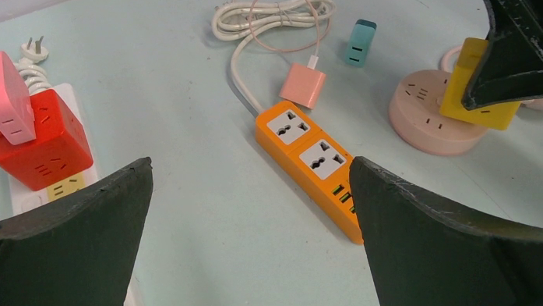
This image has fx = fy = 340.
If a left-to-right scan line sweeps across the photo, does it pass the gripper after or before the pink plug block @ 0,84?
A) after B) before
A
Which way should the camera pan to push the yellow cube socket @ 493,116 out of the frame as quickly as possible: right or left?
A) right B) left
B
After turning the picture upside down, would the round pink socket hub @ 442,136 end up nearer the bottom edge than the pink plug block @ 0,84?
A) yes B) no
B
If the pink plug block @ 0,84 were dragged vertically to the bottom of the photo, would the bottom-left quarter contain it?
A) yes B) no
A
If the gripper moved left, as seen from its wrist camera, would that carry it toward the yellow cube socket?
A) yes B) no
B
